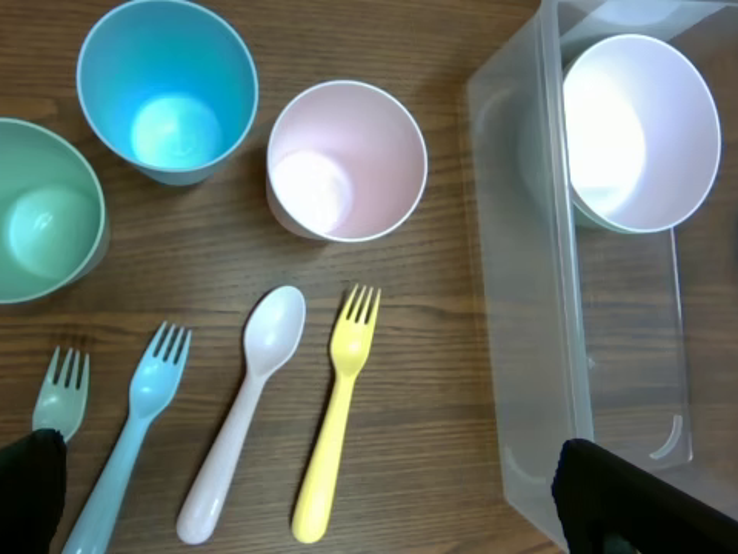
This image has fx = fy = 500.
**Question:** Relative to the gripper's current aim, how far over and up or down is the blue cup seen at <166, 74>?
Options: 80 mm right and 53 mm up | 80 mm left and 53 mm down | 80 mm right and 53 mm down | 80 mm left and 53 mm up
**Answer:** 80 mm left and 53 mm up

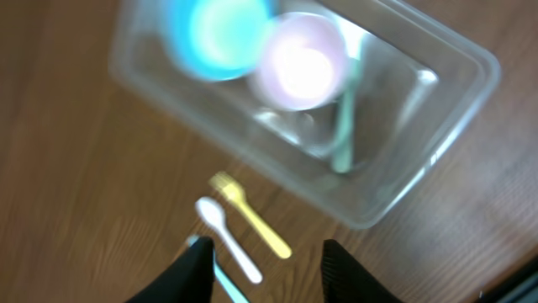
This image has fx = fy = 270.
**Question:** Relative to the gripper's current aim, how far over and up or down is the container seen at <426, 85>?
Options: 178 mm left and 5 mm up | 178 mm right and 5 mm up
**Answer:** 178 mm right and 5 mm up

